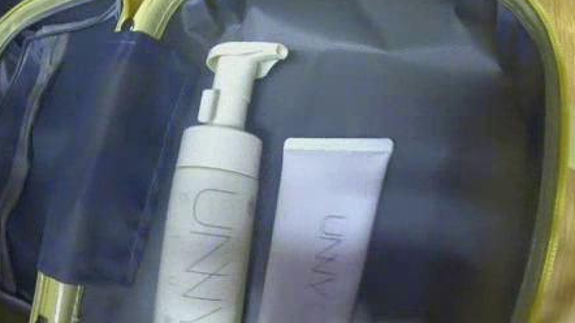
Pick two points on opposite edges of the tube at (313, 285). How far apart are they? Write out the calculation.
True size: about 4.6 cm
Edge pixels: (264, 273), (355, 295)
Size in pixels = sqrt((355 - 264)^2 + (295 - 273)^2) = 94 px
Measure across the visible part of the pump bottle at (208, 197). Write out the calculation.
True size: about 4.3 cm
Edge pixels: (170, 192), (255, 205)
Size in pixels = sqrt((255 - 170)^2 + (205 - 192)^2) = 86 px
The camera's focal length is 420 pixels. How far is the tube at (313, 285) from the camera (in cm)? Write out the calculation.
Depth = focal length * true size / size in pixels = 420 * 4.6 / 94 = 20.6 cm
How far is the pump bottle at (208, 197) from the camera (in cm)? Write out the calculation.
Depth = focal length * true size / size in pixels = 420 * 4.3 / 86 = 21.0 cm
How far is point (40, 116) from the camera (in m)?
0.278
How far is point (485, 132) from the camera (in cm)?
18.7
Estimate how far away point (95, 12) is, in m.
0.269
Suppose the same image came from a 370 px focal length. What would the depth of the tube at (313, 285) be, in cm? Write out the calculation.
Depth = focal length * true size / size in pixels = 370 * 4.6 / 94 = 18.1 cm
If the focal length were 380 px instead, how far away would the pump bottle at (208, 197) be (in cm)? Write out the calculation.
Depth = focal length * true size / size in pixels = 380 * 4.3 / 86 = 19.0 cm
